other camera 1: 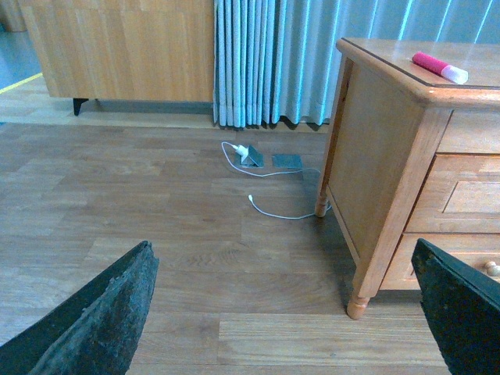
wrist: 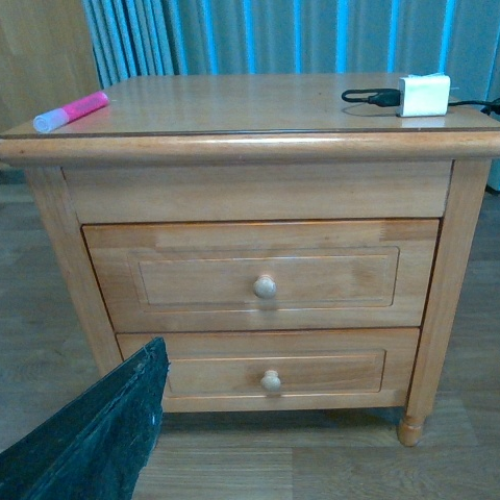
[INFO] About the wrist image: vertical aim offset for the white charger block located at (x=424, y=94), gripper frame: up by 0.2 centimeters
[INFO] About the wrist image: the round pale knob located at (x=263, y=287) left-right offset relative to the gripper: left by 4.4 centimeters
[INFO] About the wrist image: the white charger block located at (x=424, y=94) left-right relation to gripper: right
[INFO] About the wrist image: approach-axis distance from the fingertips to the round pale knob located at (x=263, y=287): 29.7 centimeters
